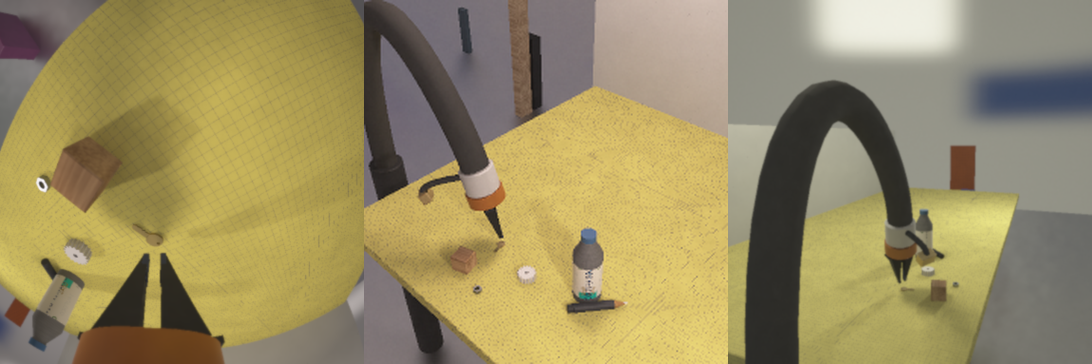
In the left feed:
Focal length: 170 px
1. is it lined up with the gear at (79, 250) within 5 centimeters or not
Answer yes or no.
no
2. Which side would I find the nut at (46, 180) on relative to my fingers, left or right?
left
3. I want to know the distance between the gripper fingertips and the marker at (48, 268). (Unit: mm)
241 millimeters
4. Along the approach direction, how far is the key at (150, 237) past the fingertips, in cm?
2.0 centimeters
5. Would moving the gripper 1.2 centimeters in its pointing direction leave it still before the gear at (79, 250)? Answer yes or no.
yes
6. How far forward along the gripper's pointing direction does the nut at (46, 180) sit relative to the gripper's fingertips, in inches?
0.8 inches
